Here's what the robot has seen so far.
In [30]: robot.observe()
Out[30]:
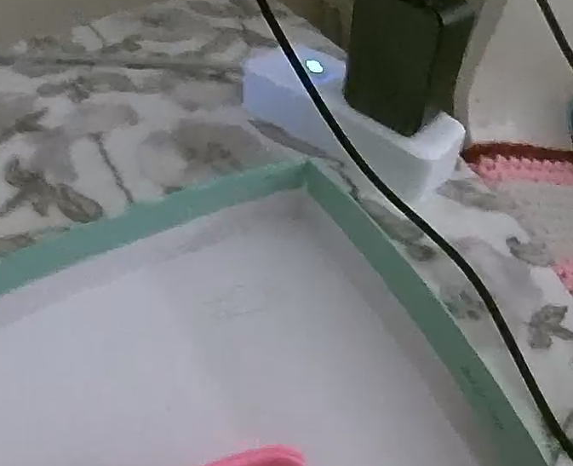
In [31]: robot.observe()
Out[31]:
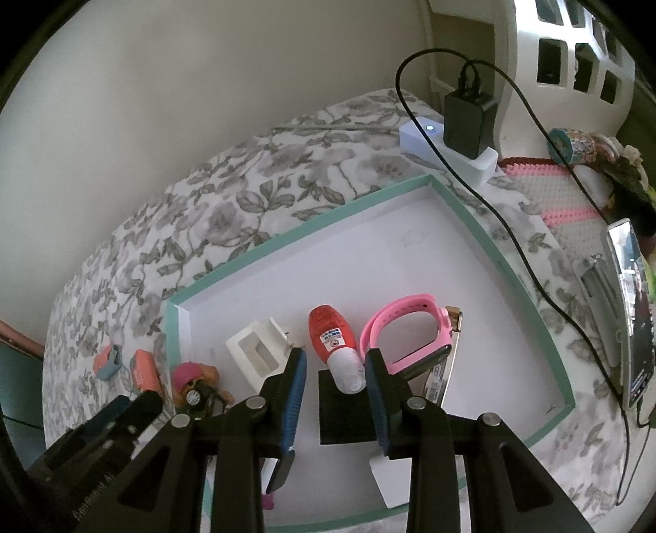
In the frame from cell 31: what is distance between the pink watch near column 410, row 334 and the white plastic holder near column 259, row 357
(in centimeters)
11.0 centimeters
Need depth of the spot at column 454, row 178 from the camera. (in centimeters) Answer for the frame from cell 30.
26.7 centimeters
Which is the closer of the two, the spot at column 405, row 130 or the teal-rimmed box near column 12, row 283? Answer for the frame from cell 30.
the teal-rimmed box near column 12, row 283
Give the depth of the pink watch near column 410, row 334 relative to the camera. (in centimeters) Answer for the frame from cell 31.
17.6 centimeters
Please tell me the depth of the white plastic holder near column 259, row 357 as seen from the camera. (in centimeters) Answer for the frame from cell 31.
17.0 centimeters
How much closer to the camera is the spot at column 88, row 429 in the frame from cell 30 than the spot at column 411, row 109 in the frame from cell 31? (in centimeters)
15.1 centimeters
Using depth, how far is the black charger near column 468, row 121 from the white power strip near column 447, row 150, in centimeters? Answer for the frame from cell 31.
4.7 centimeters
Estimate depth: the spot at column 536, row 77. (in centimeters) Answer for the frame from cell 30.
29.4 centimeters
